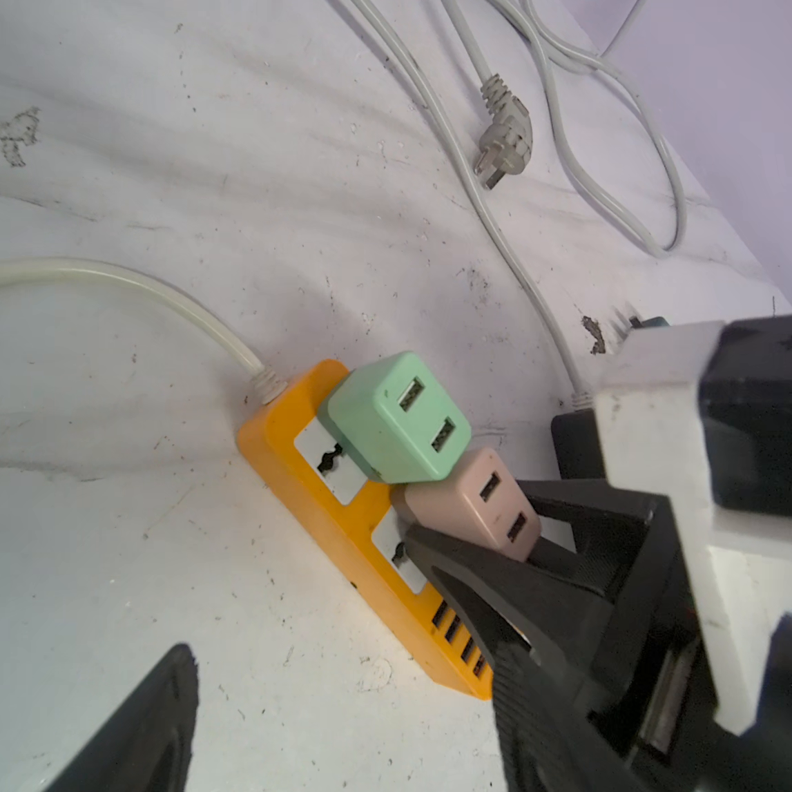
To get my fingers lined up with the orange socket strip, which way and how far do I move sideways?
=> 1.1 in left.
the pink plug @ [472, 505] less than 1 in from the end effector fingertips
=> No
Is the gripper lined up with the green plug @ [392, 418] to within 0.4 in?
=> No
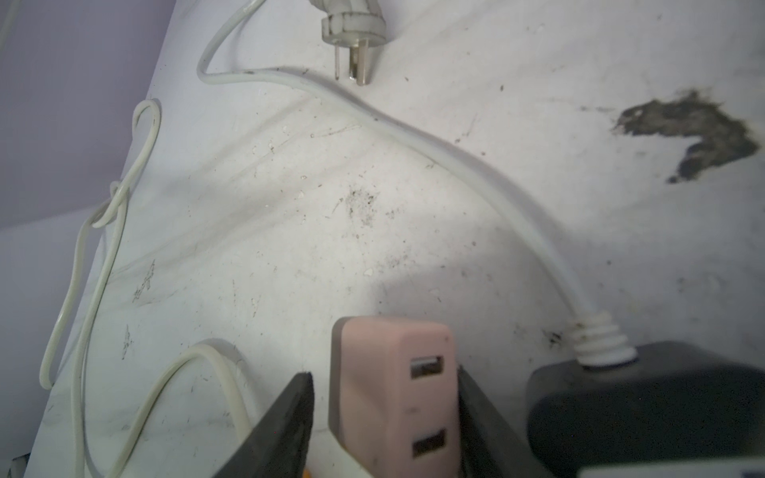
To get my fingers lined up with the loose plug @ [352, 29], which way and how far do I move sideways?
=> 0.4 in left.
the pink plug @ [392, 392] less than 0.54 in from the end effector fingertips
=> No
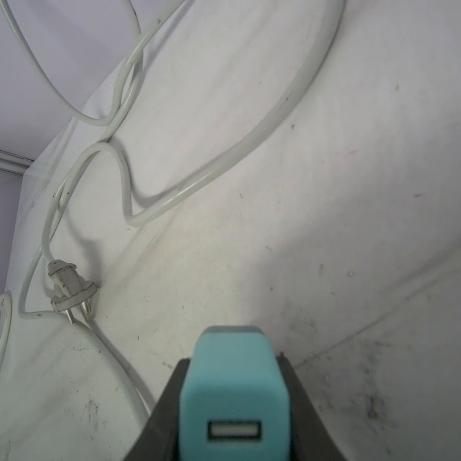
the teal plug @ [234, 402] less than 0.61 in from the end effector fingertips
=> No
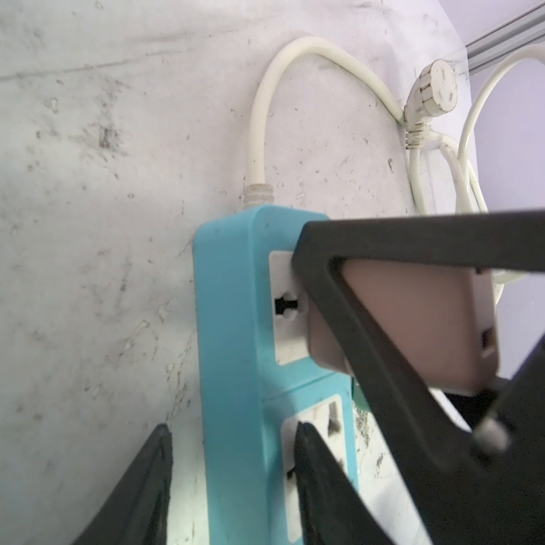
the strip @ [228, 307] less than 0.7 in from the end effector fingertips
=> No
